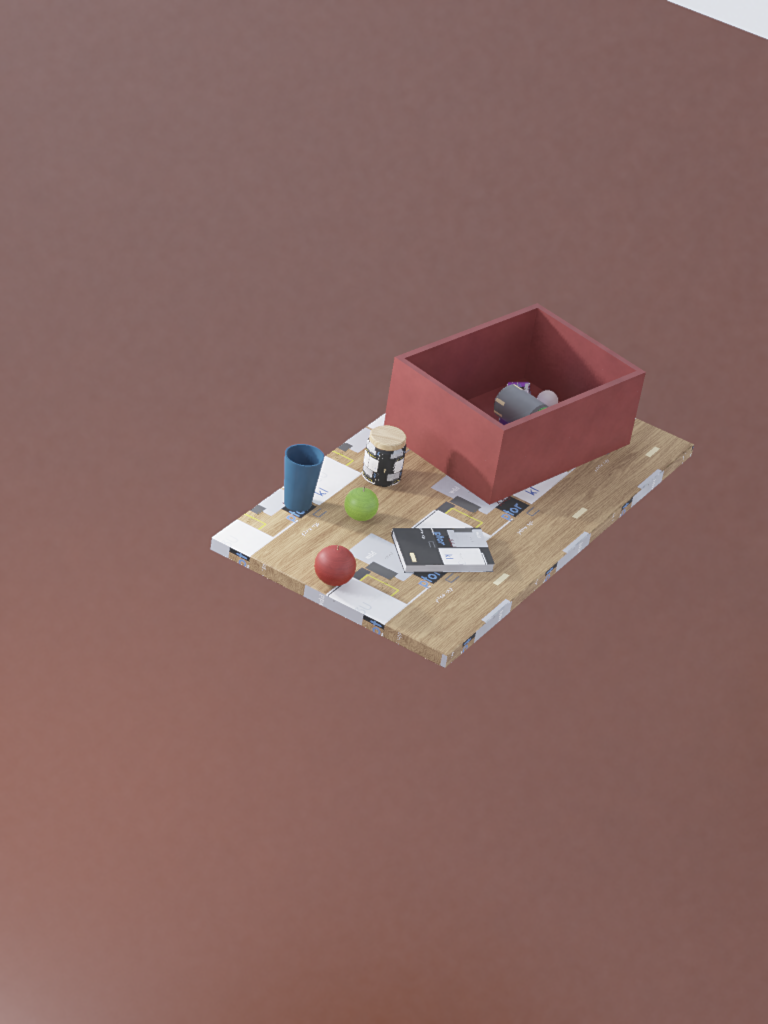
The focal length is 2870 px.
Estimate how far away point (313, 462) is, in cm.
536.0
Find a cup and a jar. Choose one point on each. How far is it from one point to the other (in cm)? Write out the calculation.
Cup: pixel (301, 476), depth: about 530.7 cm
Jar: pixel (384, 456), depth: about 542.4 cm
Difference across the image: about 15.8 cm
Depth difference = 542.4 - 530.7 = 11.7 cm
Distance = sqrt(difference across the image^2 + depth difference^2) = sqrt(15.8^2 + 11.7^2) = 19.7 cm
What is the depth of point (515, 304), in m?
7.87
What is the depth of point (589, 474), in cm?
560.7
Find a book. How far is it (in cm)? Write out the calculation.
Position in the image: (442, 550)
Edge pixels: (396, 550), (489, 550)
Apparent size = 489 - 396 = 93 px
Actual size: about 17.6 cm
Distance = focal length * actual size / apparent size = 2870 * 17.6 / 93 = 543.1 cm
